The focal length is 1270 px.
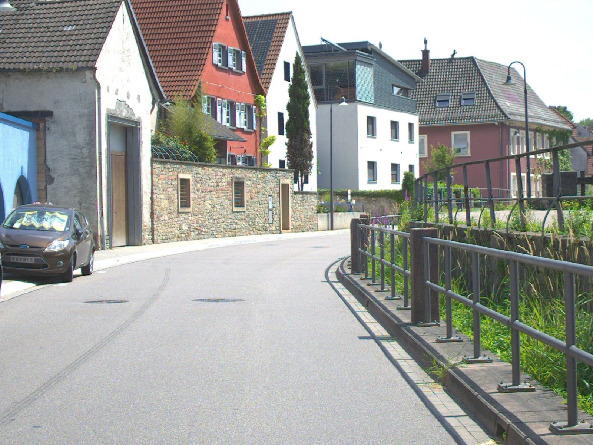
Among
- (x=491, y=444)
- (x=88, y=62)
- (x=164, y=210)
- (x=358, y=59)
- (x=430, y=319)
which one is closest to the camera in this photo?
(x=491, y=444)

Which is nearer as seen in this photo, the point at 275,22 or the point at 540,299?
the point at 540,299

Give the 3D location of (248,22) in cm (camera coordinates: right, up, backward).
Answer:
(-228, 933, -5963)

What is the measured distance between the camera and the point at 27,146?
118 ft

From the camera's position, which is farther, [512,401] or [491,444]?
[512,401]

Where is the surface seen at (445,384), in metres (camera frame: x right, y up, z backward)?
(1.29, -1.39, -10.99)

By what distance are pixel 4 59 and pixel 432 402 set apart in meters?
31.3

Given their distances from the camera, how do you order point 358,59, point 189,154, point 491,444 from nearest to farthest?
1. point 491,444
2. point 189,154
3. point 358,59

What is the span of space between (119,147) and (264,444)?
32340 mm

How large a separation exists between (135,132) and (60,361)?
31.0m

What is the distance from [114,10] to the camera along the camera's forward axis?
40986 mm

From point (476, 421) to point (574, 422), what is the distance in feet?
3.92

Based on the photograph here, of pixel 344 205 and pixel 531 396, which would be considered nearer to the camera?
pixel 531 396

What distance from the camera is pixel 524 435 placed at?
7881 millimetres

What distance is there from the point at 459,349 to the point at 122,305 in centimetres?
800

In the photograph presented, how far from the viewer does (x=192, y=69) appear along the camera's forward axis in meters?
55.7

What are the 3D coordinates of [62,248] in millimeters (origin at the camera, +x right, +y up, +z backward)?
(-4517, -502, -24500)

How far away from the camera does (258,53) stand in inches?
2386

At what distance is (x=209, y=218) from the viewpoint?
4858 centimetres

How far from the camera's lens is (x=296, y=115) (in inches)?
2580

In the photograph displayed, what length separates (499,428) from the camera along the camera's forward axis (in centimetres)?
859

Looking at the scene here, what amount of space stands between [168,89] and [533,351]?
139ft

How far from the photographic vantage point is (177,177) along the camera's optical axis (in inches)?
1788
